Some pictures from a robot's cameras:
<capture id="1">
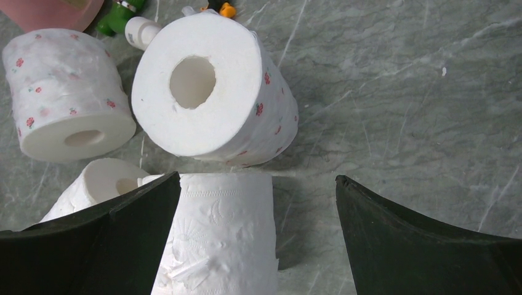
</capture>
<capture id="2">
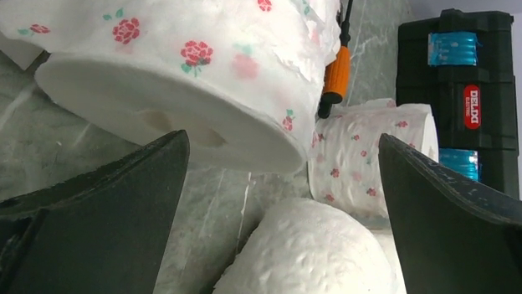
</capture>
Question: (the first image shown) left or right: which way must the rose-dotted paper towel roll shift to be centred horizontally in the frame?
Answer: Right.

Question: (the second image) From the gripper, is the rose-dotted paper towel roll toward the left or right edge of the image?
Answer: Right.

